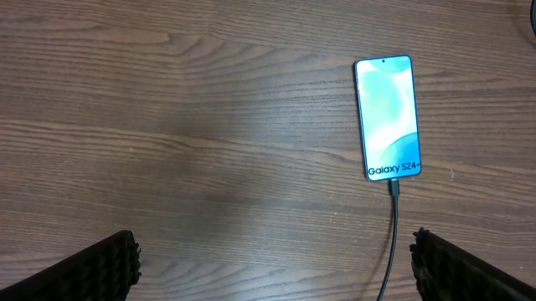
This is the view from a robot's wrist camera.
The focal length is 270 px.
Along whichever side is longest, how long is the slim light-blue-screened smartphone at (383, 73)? 15.5cm
